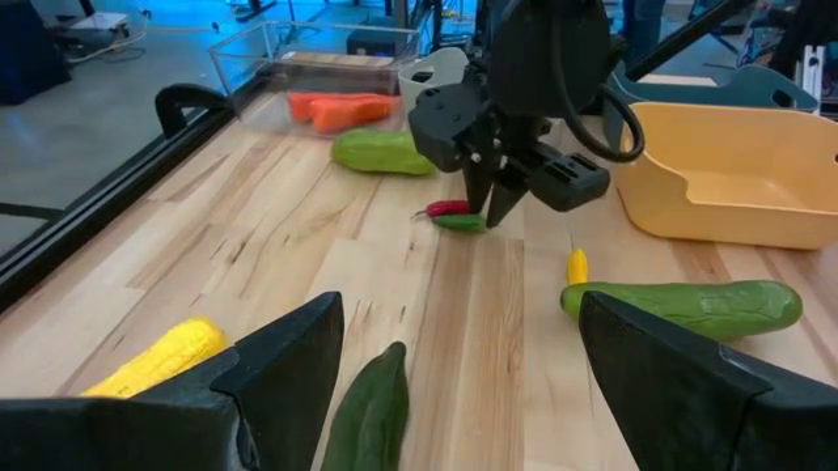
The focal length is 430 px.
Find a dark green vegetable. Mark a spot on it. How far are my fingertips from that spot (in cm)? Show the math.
Where the fingertips would meet: pixel (462, 314), depth ≈ 11.0 cm
Dark green vegetable: pixel (371, 416), depth ≈ 24.1 cm
Ahead = object depth - fingertip depth = 24.1 - 11.0 = 13.1 cm
Right of the fingertips ≈ -4.0 cm
Down from the fingertips ≈ 8.2 cm
Distance = sqrt(ahead^2 + right^2 + down^2) = sqrt(13.1^2 + (-4.0)^2 + 8.2^2) = 16.0 cm
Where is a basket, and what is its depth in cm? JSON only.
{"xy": [728, 182], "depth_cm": 46.5}
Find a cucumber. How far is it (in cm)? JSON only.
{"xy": [728, 312], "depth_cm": 28.9}
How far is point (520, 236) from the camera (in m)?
0.403
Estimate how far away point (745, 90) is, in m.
0.537
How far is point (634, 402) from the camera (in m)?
0.084
